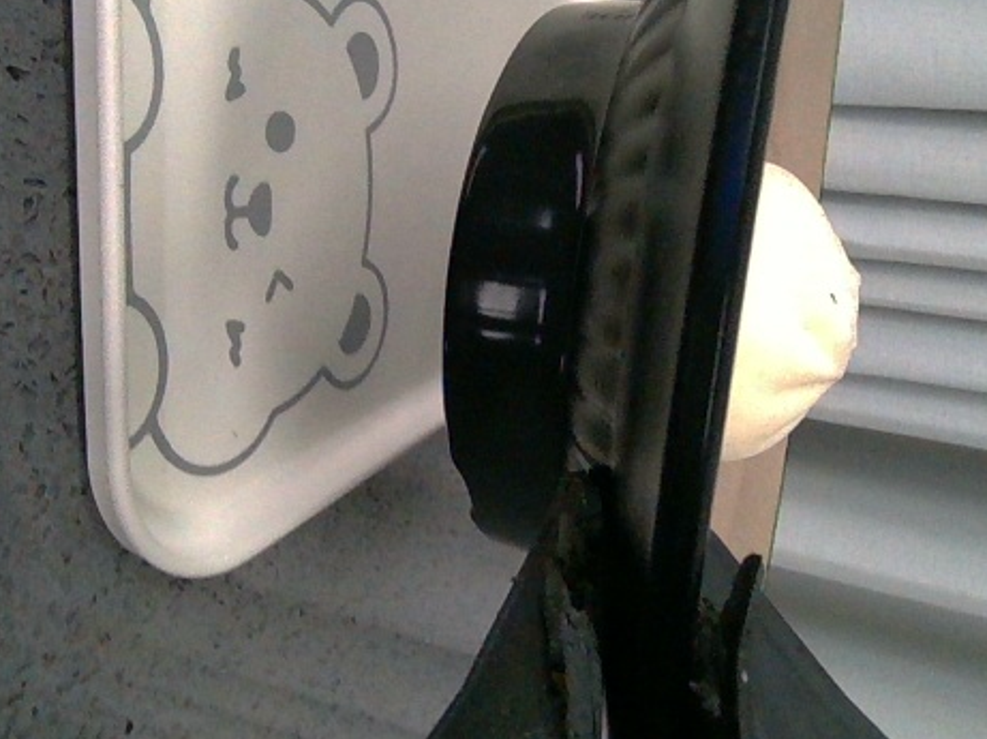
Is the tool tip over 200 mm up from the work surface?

No.

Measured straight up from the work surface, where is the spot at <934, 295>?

About 171 mm.

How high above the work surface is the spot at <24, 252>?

About 0 mm.

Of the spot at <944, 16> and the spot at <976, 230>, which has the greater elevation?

The spot at <976, 230>.

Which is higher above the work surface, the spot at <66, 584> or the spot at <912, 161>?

The spot at <912, 161>.

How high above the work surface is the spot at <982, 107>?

About 176 mm.

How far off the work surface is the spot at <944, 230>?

About 170 mm.

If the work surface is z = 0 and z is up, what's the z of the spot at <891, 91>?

About 141 mm.

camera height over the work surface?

About 118 mm.

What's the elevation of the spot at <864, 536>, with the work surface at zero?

About 161 mm.

